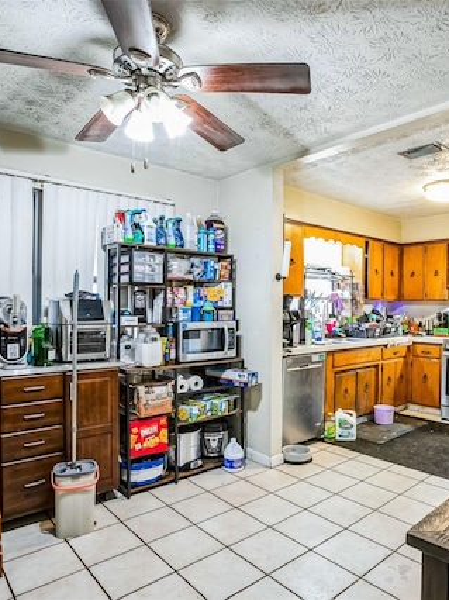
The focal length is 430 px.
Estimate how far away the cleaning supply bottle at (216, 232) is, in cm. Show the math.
Edge pixels: (214, 211), (219, 253)
True size ≈ 36.7 cm
Apparent size = √((219 − 214)² + (253 − 211)²) = 42 px
Depth = focal length × true size / apparent size = 430 × 36.7 / 42 = 375.7 cm
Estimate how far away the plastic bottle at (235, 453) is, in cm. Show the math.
Edge pixels: (234, 437), (234, 472)
True size ≈ 28.4 cm
Apparent size = 472 − 437 = 35 px
Depth = focal length × true size / apparent size = 430 × 28.4 / 35 = 348.9 cm
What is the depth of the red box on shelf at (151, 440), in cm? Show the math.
Edge pixels: (148, 417), (148, 456)
True size ≈ 27.8 cm
Apparent size = 456 − 417 = 39 px
Depth = focal length × true size / apparent size = 430 × 27.8 / 39 = 306.5 cm
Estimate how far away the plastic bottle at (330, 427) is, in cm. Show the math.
Edge pixels: (330, 413), (329, 441)
True size ≈ 27.3 cm
Apparent size = √((330 − 329)² + (441 − 413)²) = 28 px
Depth = focal length × true size / apparent size = 430 × 27.3 / 28 = 419.2 cm
